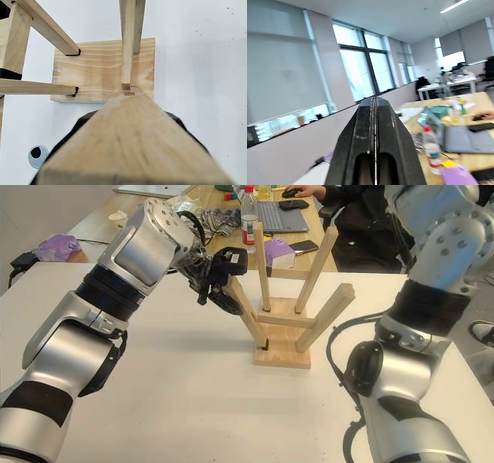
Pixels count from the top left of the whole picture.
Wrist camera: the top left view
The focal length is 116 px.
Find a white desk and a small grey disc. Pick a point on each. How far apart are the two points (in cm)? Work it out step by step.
White desk: pixel (200, 58), depth ≈ 23.2 cm
Small grey disc: pixel (37, 156), depth ≈ 25.6 cm
Gap in the image plane ≈ 39.9 cm
Depth gap = 25.6 - 23.2 = 2.4 cm
Total distance = sqrt(gap in the image plane^2 + depth gap^2) = sqrt(39.9^2 + 2.4^2) = 40.0 cm
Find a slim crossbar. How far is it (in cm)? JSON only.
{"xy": [128, 42], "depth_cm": 9.5}
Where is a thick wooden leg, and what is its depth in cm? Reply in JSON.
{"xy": [131, 153], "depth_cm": 4.3}
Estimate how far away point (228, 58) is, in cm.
22.6
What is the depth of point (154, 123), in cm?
6.1
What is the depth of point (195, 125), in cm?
22.5
